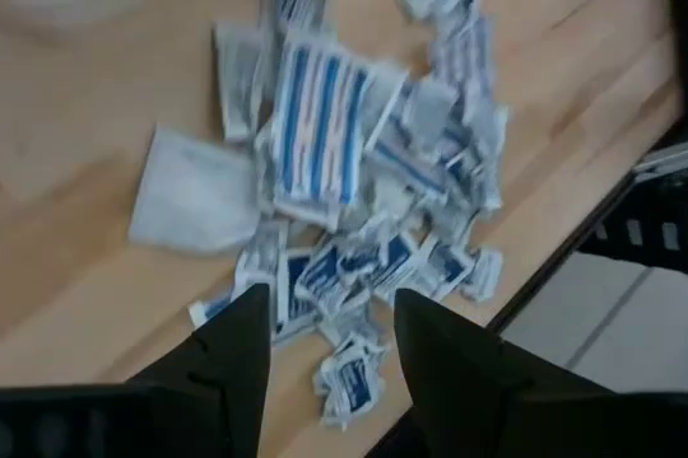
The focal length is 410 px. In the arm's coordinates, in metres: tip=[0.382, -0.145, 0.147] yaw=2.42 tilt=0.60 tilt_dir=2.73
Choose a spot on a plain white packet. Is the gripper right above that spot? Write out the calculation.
Plain white packet: pixel (196, 211)
Where the gripper would land: (186, 234)
Error right in the image ≈ 0.006 m
Error up in the image ≈ 0.011 m
Image right, in the arm's axes = (cos(yaw), sin(yaw)) = (cos(2.42), sin(2.42)) = (-0.751, 0.661)
Image up, in the arm's axes = (-sin(yaw), cos(yaw)) = (-0.661, -0.751)
Move = error right × image right + error up × image up = 0.006 × (-0.751, 0.661) + 0.011 × (-0.661, -0.751) = (-0.012, -0.004) m
Target = tip + move = (0.382, -0.145) + (-0.012, -0.004) = (0.370, -0.149) m
Distance to move = √((-0.012)² + (-0.004)²) = 0.013 m
Lined up (within 0.02 m)? 0.013 < 0.02, so yes
